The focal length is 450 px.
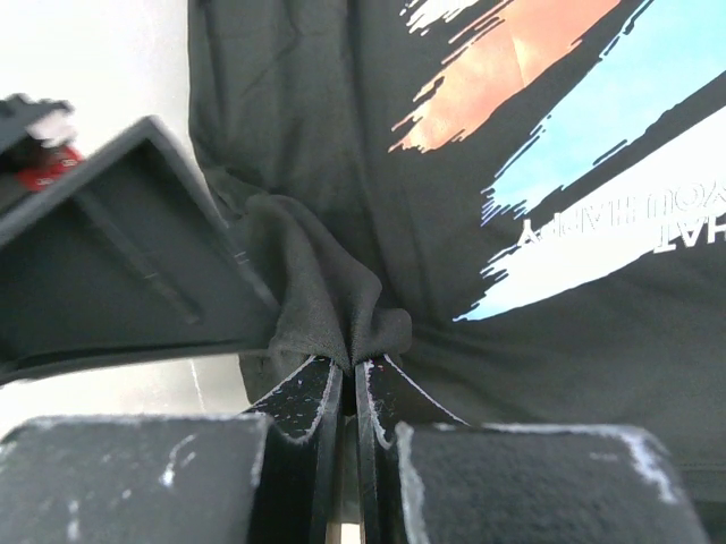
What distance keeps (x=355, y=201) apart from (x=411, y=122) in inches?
1.96

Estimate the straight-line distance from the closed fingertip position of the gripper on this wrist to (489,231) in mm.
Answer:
112

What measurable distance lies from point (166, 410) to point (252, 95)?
0.21 m

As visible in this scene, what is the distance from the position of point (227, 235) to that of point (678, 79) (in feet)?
0.69

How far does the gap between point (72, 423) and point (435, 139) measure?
219mm

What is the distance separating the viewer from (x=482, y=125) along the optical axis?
0.22m

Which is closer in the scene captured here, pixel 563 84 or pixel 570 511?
pixel 570 511

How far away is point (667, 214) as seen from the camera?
20.7 centimetres

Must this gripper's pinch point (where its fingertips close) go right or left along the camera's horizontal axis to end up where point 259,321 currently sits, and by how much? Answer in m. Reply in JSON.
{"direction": "left", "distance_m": 0.029}

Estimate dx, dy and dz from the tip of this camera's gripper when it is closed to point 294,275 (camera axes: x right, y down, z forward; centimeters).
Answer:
(-2.0, -2.0, 0.5)

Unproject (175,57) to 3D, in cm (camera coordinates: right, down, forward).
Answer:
(-11.1, -12.9, 26.0)

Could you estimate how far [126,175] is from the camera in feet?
0.36

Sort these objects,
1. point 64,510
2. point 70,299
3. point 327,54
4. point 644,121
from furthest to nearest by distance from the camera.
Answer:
point 327,54 → point 644,121 → point 70,299 → point 64,510

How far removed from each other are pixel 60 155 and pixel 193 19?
0.16 metres

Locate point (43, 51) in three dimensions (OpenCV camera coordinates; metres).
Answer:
(-0.204, -0.144, 0.281)

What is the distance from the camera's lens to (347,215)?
0.793ft

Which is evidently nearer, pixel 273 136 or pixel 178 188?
pixel 178 188

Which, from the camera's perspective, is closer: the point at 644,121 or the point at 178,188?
the point at 178,188

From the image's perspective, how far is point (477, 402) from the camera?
0.773 feet

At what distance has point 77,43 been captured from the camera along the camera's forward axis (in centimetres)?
27.5

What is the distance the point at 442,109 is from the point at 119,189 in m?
0.17

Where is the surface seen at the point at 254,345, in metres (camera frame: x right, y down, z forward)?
(-0.034, 0.022, 0.140)

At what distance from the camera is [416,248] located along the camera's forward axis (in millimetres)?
236

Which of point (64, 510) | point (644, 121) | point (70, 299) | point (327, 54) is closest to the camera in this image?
point (64, 510)

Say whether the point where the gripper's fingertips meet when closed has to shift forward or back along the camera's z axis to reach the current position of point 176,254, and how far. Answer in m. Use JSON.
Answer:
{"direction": "back", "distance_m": 0.029}

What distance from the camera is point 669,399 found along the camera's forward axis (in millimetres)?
214

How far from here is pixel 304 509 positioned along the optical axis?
0.167ft
